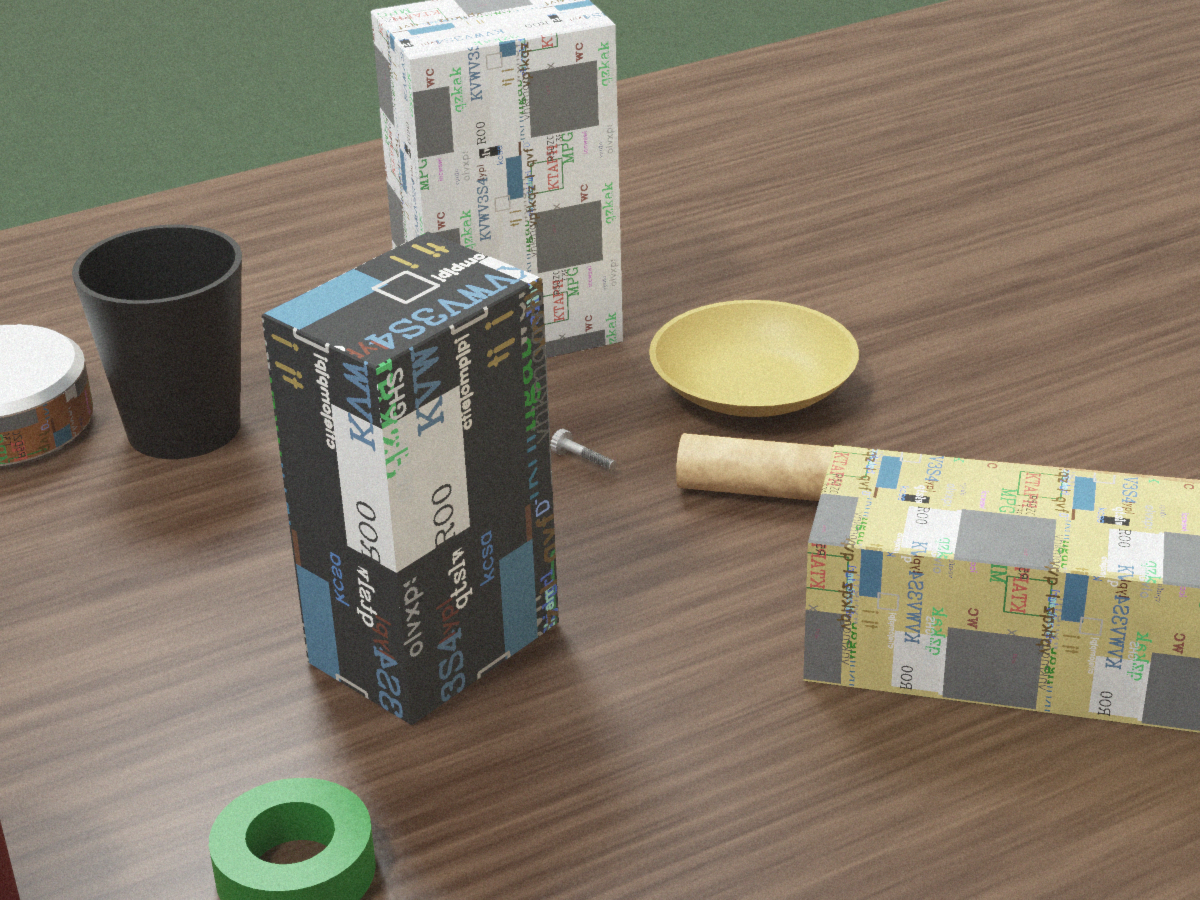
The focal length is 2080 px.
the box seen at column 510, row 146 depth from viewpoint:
38.8 inches.
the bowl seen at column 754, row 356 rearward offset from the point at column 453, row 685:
8.4 inches.
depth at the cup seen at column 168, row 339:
37.0 inches.
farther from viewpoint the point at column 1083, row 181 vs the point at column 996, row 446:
The point at column 1083, row 181.
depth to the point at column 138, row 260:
39.0 inches.
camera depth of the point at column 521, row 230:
39.8 inches.
